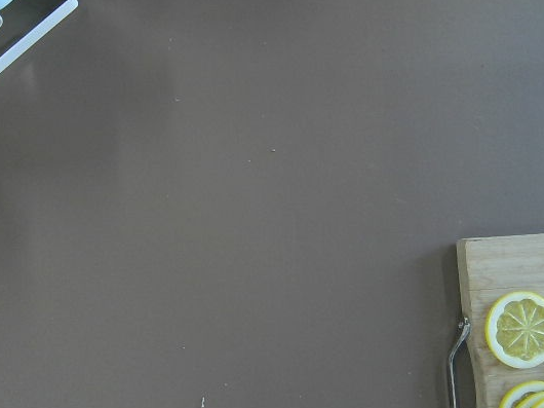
Which is the closer of the two, the spot at pixel (462, 122) or the spot at pixel (42, 400)?
Options: the spot at pixel (462, 122) | the spot at pixel (42, 400)
the spot at pixel (42, 400)
What distance is there between the spot at pixel (462, 122) and the spot at pixel (42, 400)?
Options: 6.0 inches | 16.0 inches | 26.2 inches | 9.8 inches
16.0 inches
I want to know how far the spot at pixel (300, 253) is from the spot at pixel (266, 332).
Options: 25.8 inches | 12.1 inches | 2.7 inches | 5.7 inches
2.7 inches
depth from camera for the spot at pixel (266, 332)
Options: 14.9 inches | 50.2 inches | 27.4 inches | 8.1 inches
14.9 inches
Quick one: depth of the spot at pixel (417, 210)?
Options: 15.8 inches | 34.7 inches | 167.3 inches | 76.2 inches
15.8 inches
What distance separates the spot at pixel (462, 97) from the camera?
Options: 31.4 inches | 60.0 inches | 16.4 inches
16.4 inches
What's the distance to the spot at pixel (300, 253) from the camera position?
Options: 7.1 inches | 10.4 inches | 4.8 inches | 15.3 inches
15.3 inches
